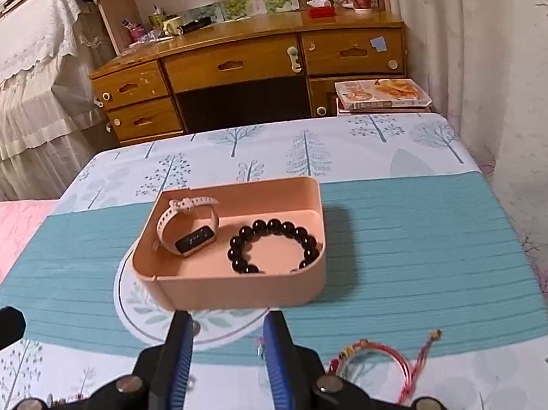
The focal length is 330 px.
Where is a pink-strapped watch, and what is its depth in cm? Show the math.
Position in the image: (203, 235)
Endpoints: (186, 197), (188, 255)
Span in pixels = √((188 - 186)² + (255 - 197)²) = 58 px
Real span ≈ 6.3 cm
Depth = focal length × real span / span in pixels = 330 × 6.3 / 58 = 35.8 cm
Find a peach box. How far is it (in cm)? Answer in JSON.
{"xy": [203, 280], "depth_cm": 27.0}
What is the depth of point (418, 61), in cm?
81.3
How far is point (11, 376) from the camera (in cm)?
29.1
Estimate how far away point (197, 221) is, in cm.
39.3
